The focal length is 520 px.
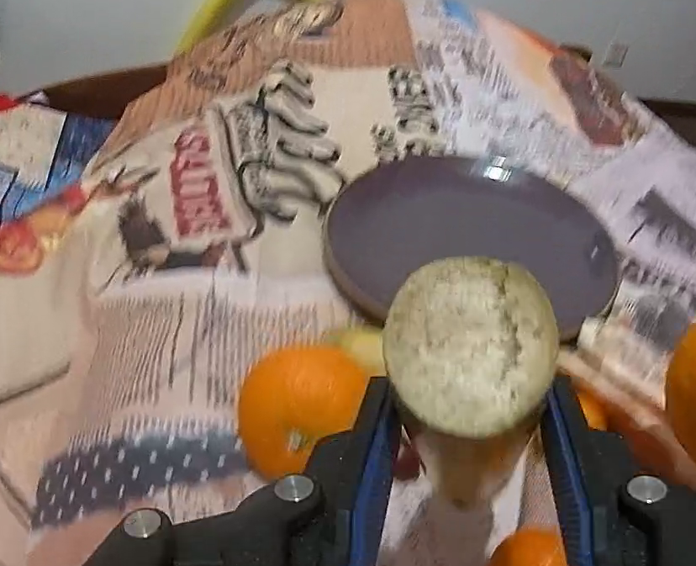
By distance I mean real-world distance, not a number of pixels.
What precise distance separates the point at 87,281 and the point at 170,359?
4.33 inches

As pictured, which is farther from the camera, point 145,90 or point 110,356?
point 145,90

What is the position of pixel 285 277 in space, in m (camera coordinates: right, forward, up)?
(-0.038, 0.313, 0.003)

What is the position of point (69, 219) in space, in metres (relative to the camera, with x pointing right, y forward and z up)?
(-0.218, 0.356, 0.044)

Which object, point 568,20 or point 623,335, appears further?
point 568,20

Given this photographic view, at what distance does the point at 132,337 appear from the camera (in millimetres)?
279

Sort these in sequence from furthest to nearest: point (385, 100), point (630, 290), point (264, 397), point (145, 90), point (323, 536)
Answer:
point (145, 90), point (385, 100), point (630, 290), point (264, 397), point (323, 536)

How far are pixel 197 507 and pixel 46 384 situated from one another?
0.145 meters

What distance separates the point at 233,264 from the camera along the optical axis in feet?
1.022

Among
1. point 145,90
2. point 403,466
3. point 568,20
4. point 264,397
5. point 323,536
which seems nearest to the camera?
point 323,536

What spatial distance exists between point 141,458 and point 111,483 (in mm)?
20

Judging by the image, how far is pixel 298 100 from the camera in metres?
0.496

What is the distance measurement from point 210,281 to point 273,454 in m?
0.130

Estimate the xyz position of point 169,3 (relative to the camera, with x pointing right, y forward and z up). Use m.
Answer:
(-0.567, 1.293, 0.782)

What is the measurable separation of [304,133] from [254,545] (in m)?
0.438

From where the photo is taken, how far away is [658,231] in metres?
0.354

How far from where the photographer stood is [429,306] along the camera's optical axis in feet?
0.315

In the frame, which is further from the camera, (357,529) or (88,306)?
(88,306)

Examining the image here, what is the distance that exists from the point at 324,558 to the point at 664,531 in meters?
0.052

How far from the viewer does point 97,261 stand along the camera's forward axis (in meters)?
0.325

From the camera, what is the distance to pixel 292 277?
314mm

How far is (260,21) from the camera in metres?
0.687

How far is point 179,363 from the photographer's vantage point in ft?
0.843
